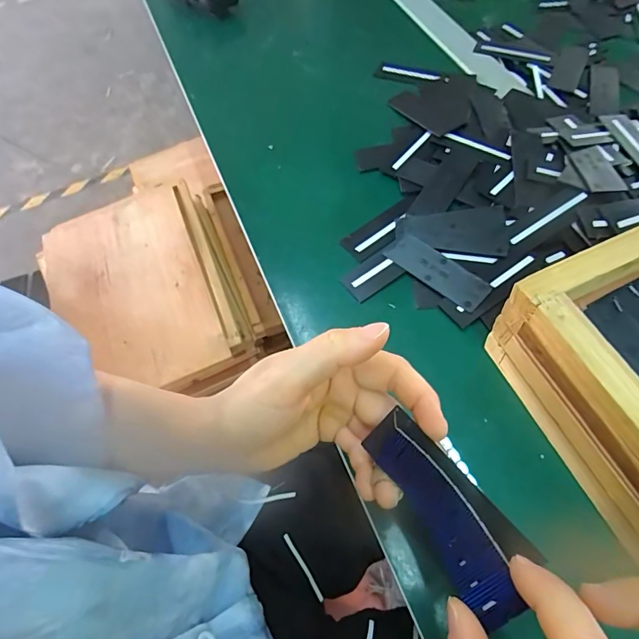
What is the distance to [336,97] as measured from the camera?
525 mm

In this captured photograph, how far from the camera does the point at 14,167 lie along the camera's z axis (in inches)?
74.13

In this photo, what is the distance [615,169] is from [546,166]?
0.189 ft

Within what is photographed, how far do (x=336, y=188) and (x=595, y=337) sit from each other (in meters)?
0.283

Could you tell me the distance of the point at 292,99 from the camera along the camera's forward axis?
0.529 m

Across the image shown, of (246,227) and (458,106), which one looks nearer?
(246,227)

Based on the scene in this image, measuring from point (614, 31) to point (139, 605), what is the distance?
2.494 ft

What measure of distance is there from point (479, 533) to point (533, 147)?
388 mm

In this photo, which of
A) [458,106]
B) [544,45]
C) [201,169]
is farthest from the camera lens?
[201,169]

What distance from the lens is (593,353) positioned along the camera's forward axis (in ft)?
0.698

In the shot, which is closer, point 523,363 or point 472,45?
point 523,363

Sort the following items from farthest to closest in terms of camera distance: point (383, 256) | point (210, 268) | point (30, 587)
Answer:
point (210, 268)
point (383, 256)
point (30, 587)

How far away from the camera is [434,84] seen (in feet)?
1.664

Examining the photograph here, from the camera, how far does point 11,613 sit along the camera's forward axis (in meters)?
0.168

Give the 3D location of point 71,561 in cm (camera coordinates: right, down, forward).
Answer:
(-11.3, 11.2, 19.4)

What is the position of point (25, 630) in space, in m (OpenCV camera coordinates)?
(-0.120, 0.128, 0.171)

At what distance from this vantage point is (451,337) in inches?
12.85

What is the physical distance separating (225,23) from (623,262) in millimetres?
631

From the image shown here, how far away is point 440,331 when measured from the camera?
331mm

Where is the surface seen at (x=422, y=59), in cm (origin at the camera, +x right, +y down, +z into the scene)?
(12.7, -31.0, 54.3)

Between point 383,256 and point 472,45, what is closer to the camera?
point 383,256

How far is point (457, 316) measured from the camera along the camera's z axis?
1.086ft

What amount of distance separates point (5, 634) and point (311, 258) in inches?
12.08
